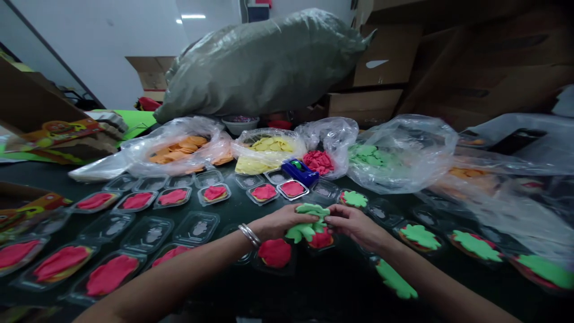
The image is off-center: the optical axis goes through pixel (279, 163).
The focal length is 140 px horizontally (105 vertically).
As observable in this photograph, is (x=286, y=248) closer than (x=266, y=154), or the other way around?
(x=286, y=248)

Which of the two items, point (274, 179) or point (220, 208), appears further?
point (274, 179)

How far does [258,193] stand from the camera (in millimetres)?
453

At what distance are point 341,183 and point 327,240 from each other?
42.4cm

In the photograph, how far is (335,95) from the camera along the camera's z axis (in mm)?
1111

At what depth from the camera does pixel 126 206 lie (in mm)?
400

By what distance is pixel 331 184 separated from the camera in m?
0.494

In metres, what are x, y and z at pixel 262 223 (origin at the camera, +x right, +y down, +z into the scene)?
(-0.031, 0.149, 0.268)

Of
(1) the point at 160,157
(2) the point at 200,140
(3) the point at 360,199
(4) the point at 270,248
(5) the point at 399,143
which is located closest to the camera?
(4) the point at 270,248

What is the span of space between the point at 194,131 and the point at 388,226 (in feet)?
2.994

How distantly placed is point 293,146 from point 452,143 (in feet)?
1.513

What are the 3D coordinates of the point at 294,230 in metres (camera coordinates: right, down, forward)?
(0.032, 0.179, 0.285)

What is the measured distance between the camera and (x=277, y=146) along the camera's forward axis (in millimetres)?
725

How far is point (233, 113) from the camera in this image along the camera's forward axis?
0.901 meters

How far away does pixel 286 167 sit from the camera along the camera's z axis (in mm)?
551

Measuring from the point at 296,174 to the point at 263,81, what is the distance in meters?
0.662

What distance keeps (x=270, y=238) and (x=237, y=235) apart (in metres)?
0.062

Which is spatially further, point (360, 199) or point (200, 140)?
point (200, 140)

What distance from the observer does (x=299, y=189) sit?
1.533ft

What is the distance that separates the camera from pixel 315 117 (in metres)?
1.495

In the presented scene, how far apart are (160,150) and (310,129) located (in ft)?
2.349

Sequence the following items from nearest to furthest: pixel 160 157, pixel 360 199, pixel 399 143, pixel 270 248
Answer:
pixel 270 248 → pixel 360 199 → pixel 399 143 → pixel 160 157

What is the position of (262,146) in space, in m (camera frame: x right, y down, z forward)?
(-0.080, -0.108, 0.704)
